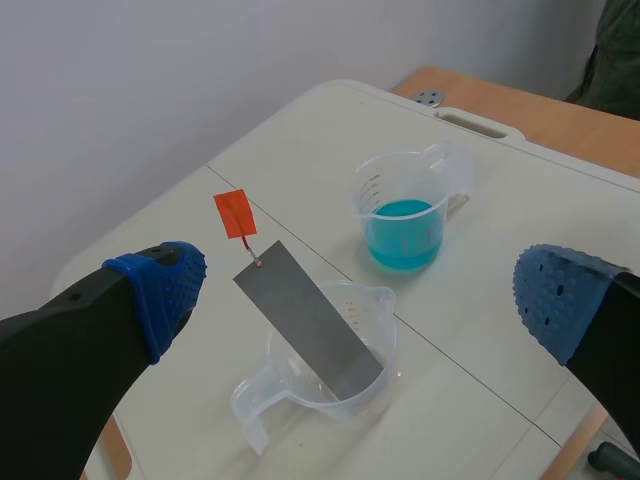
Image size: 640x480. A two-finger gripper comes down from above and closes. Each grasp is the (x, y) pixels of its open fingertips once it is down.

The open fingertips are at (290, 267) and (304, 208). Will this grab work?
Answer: No

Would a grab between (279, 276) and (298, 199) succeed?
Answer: No

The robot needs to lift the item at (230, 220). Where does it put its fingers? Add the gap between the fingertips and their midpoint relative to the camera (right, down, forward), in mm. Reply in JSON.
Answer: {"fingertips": [[244, 264], [254, 214]], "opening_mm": 37, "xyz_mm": [-42, -5, 224]}

